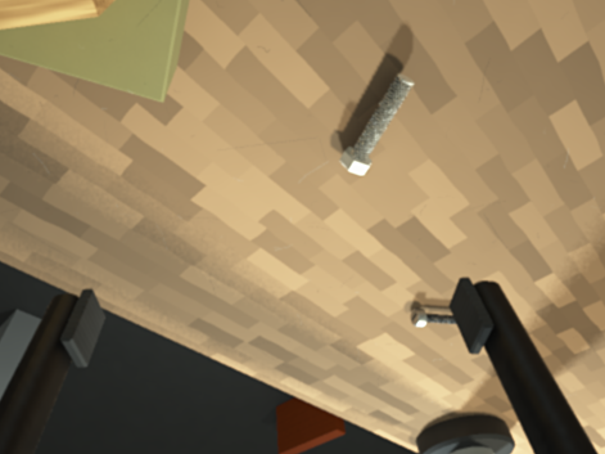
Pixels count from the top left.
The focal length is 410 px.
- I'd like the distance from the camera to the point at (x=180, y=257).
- 22.5 cm
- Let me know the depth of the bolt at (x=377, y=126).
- 17.1 cm
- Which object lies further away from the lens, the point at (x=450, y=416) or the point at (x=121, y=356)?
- The point at (x=121, y=356)
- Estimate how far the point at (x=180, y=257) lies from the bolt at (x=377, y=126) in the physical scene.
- 12.6 cm
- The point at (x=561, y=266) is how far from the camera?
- 25.8 cm
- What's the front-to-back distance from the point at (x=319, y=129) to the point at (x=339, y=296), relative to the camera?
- 7.9 cm
